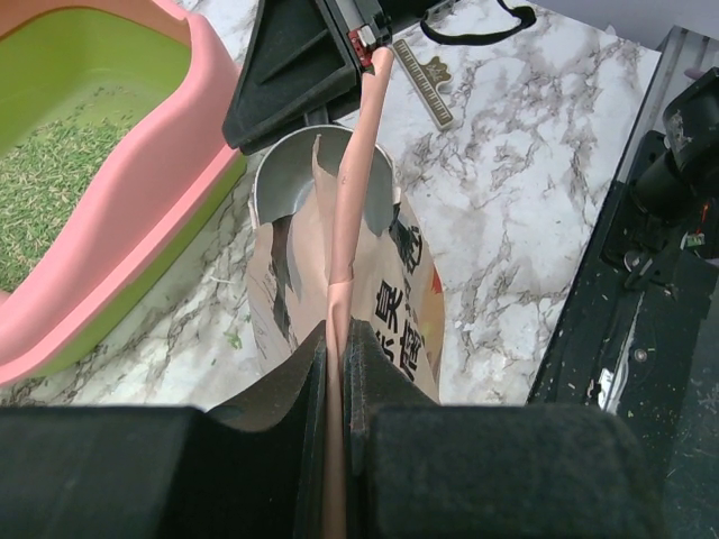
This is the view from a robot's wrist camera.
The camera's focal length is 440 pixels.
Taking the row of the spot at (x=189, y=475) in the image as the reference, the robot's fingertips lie above it.
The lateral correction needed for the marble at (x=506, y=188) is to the right.
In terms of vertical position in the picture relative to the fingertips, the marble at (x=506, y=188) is further up.
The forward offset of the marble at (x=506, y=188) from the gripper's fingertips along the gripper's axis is 30.1 centimeters.
